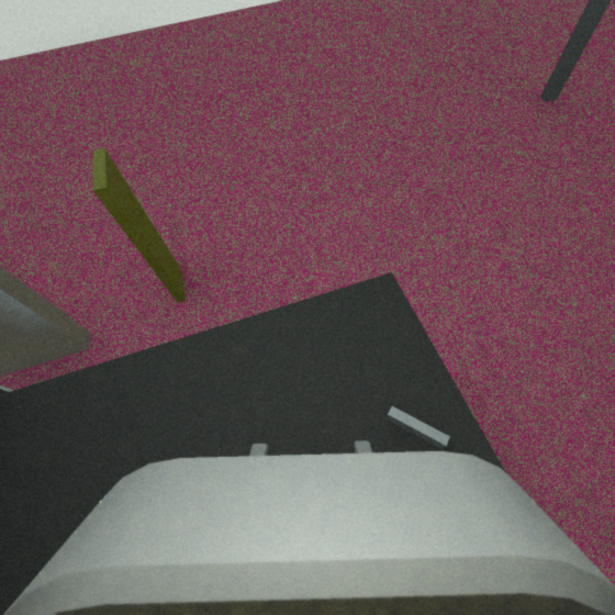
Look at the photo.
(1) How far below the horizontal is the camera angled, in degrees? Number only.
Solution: 60
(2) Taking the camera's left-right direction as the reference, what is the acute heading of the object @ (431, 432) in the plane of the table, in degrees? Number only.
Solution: 30
